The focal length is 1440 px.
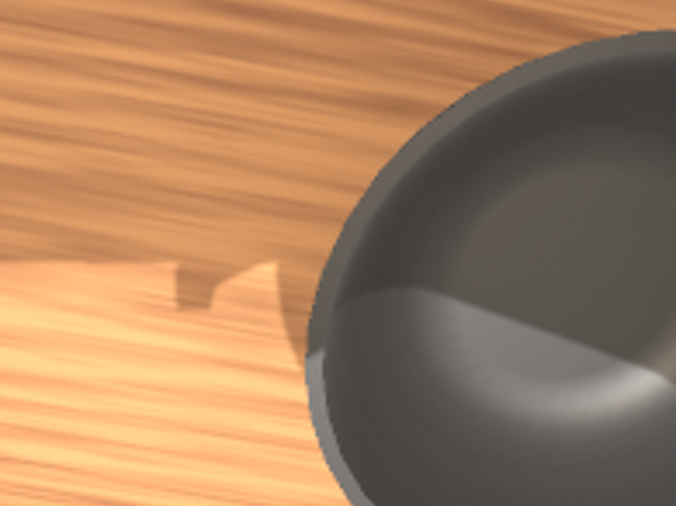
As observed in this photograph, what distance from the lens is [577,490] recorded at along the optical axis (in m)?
0.287

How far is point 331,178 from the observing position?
26.8 cm

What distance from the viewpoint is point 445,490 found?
277 millimetres

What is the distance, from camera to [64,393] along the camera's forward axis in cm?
27.6

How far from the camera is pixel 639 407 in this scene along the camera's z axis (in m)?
0.291

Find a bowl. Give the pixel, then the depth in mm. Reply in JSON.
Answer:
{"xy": [629, 317], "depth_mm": 285}

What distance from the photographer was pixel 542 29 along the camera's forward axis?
0.868 feet
